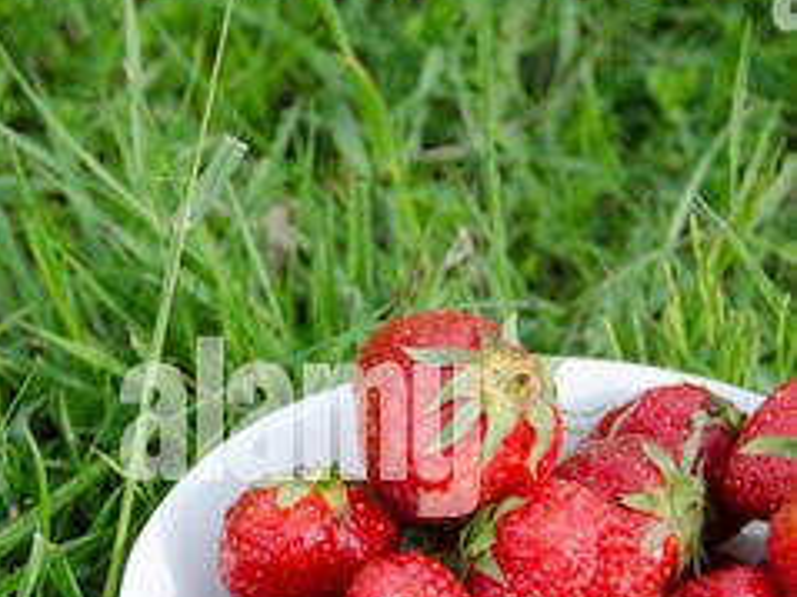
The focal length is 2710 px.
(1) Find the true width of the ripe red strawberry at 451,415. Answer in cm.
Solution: 3.6 cm
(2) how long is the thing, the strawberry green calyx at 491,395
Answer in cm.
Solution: 3.1 cm
